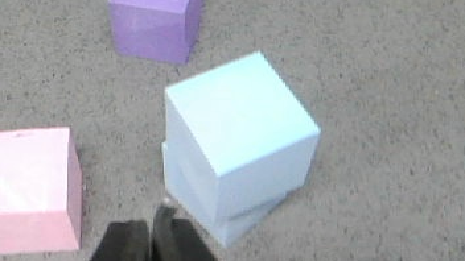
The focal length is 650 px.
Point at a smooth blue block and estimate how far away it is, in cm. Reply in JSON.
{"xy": [242, 136], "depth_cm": 32.7}
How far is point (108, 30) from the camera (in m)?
0.540
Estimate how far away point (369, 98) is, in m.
0.484
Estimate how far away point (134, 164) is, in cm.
46.1
